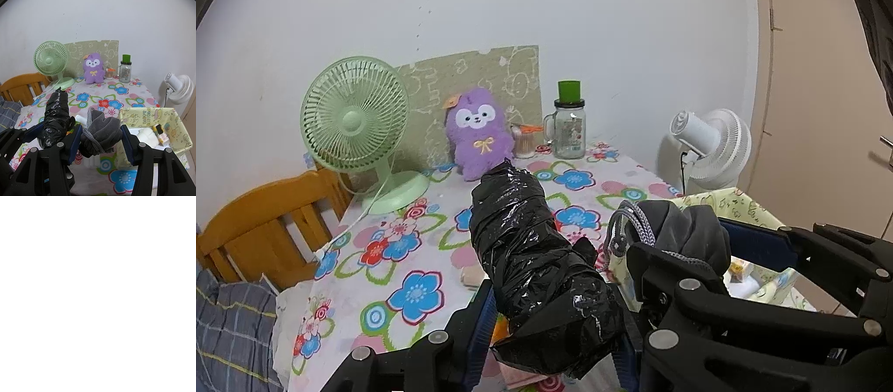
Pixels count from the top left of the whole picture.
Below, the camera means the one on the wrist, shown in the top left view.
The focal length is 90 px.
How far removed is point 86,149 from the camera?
10.3cm

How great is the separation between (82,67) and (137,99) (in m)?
0.475

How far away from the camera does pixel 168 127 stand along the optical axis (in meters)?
0.236

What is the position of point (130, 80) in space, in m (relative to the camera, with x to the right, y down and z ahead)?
(0.232, -0.123, 0.629)

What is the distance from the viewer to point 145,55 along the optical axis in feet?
2.008

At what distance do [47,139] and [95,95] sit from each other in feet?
1.327

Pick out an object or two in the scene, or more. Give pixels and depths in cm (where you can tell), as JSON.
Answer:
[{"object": "green lid", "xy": [126, 58], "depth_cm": 52.1}, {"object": "green fan", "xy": [51, 60], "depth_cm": 43.2}, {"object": "white fan", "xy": [178, 89], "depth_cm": 54.1}, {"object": "purple plush toy", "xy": [93, 69], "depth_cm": 57.8}, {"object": "yellow patterned box", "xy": [176, 117], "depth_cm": 21.0}, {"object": "grey cord", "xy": [93, 140]}]

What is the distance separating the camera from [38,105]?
0.448 meters

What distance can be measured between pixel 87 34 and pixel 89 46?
0.099 meters

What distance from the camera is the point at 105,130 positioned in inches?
4.06

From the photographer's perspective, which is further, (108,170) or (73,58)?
(73,58)

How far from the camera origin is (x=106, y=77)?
2.167 feet

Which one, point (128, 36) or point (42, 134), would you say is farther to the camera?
point (128, 36)

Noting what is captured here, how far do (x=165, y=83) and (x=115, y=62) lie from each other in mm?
545

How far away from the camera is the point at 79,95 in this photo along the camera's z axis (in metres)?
0.501

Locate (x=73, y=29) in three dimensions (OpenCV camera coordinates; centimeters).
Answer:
(-18.0, -49.2, 51.9)

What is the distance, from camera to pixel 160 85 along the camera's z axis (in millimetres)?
748

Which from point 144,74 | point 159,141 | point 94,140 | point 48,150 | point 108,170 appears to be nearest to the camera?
point 48,150
